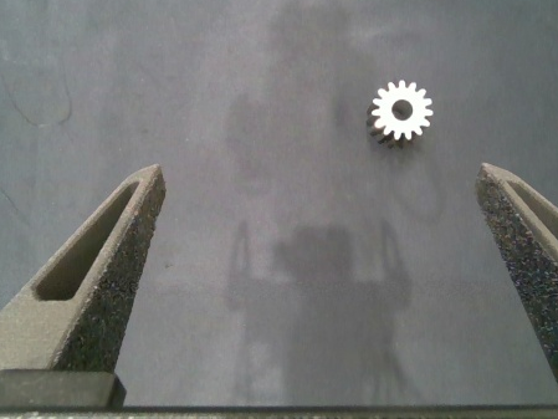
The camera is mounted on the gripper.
<question>Is there more horizontal room between the small silver gear near x=399, y=112 and the right edge of the photo than between it and the left edge?</question>
<answer>No</answer>
<question>Which side should I shove the small silver gear near x=399, y=112 from, left or right, so it slides out of the frame across the more distant side edge?</question>
<answer>Right</answer>
